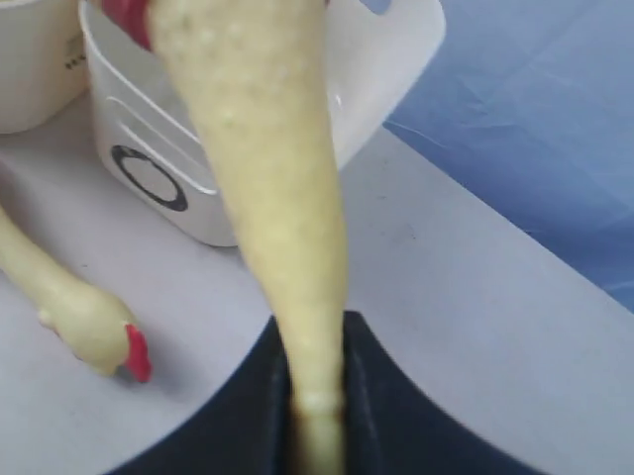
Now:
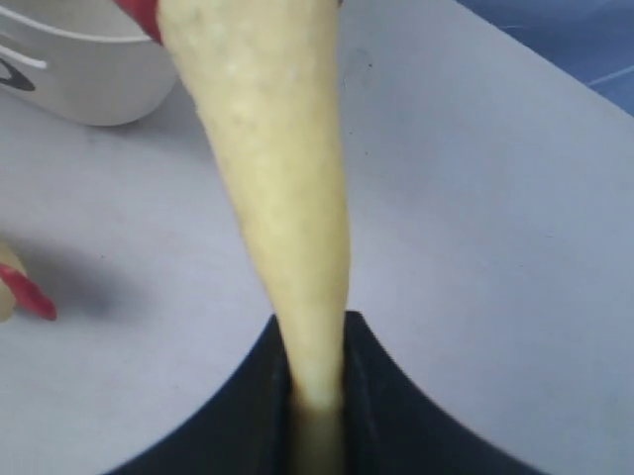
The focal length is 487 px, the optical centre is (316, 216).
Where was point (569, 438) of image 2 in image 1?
out of view
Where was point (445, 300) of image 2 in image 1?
hidden
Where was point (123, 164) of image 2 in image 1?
[219, 276]
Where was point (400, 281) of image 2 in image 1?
hidden
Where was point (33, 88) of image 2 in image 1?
[184, 209]
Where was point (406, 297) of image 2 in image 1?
hidden
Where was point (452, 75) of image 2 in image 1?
[480, 257]
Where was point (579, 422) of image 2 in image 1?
out of view
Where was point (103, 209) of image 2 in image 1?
[197, 307]
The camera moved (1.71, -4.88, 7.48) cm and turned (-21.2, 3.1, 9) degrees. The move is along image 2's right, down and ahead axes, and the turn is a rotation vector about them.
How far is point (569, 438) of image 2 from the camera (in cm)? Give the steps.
Same point in image 1: out of view, so can't triangulate
Depth by eye ≈ 41.1 cm
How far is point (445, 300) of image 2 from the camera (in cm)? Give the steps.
Same point in image 1: hidden, so can't triangulate
Depth by eye ≈ 37.6 cm
